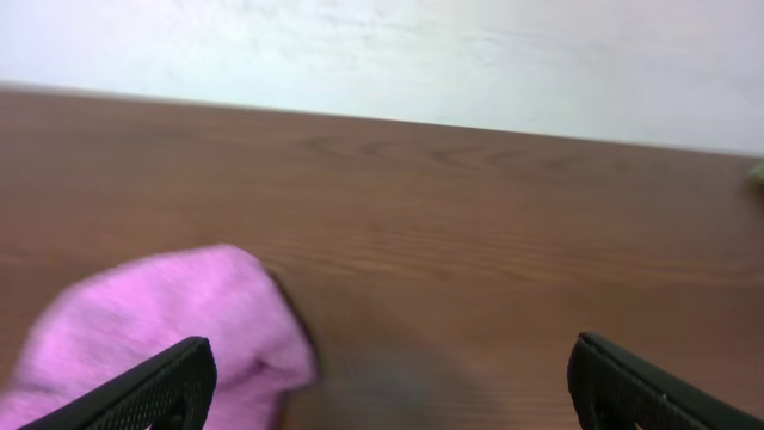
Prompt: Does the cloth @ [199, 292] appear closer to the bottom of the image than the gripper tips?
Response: no

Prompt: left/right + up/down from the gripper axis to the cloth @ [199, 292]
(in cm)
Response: left by 13.6 cm, down by 10.2 cm

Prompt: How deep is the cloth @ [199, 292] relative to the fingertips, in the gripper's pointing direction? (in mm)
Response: 158 mm

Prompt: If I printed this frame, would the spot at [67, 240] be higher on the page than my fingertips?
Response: yes

